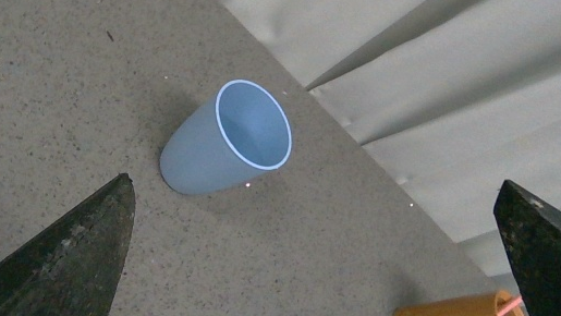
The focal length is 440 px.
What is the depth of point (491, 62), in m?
0.529
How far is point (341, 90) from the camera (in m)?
0.605
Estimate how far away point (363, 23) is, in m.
0.530
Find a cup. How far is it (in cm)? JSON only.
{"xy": [238, 156], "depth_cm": 31.2}
